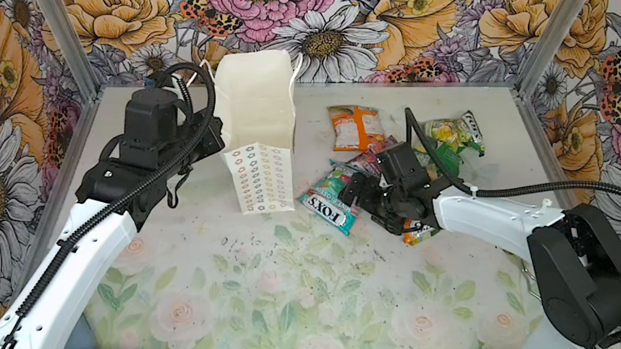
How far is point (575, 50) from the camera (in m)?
1.070
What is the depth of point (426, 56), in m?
1.211
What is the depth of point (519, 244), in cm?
54.1
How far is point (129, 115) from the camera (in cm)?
55.0
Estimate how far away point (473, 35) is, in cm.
115.9
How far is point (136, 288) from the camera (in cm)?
88.9
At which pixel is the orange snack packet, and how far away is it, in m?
(355, 127), 1.111 m
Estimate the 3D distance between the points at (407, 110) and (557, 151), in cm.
60.5
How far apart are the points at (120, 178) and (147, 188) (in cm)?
3.2
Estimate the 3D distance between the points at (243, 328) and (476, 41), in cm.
88.8
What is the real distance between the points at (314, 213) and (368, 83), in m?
0.468
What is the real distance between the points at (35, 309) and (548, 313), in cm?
53.5
